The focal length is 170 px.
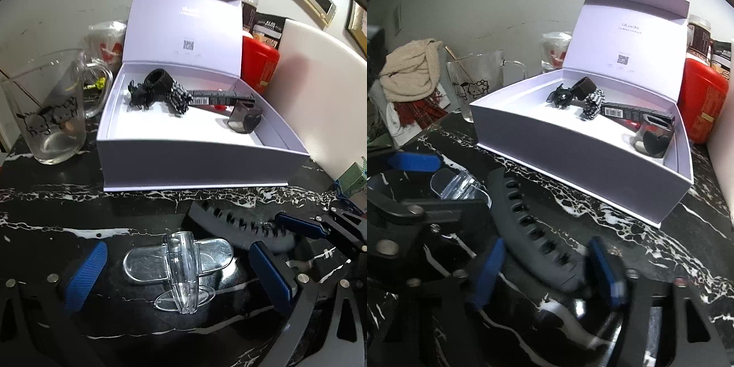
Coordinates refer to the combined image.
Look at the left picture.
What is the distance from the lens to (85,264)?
0.075 m

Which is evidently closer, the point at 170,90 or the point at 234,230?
the point at 234,230

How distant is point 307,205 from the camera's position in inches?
7.77

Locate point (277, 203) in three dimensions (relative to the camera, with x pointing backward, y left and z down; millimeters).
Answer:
(-186, -113, 23)

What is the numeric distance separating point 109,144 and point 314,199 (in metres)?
0.275

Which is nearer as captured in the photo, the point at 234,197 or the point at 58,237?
the point at 58,237

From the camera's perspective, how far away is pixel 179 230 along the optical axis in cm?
14.3

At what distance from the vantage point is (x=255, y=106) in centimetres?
23.8

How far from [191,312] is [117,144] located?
0.417 ft

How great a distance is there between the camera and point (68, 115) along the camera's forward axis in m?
0.124

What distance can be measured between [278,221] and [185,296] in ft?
0.398

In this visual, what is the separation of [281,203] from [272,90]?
0.952ft

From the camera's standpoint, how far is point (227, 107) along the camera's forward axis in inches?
11.77

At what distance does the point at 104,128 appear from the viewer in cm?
12.1

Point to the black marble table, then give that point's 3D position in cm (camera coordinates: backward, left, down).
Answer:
(36,209), at (-11.9, 13.9, 2.3)

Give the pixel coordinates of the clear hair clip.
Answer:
(179, 261)

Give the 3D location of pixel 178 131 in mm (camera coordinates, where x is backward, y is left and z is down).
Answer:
(-220, 6, -68)

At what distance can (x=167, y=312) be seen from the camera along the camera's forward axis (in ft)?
0.325

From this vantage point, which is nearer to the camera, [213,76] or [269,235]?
[269,235]
